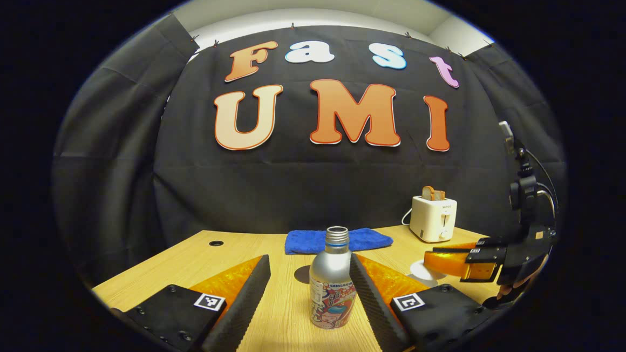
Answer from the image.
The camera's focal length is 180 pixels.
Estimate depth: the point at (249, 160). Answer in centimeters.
60.8 centimetres

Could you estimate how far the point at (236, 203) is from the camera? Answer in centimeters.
61.6 centimetres

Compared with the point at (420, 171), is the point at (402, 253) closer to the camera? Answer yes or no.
yes

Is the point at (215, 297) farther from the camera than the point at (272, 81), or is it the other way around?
the point at (272, 81)

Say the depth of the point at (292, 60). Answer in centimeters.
64.1 centimetres

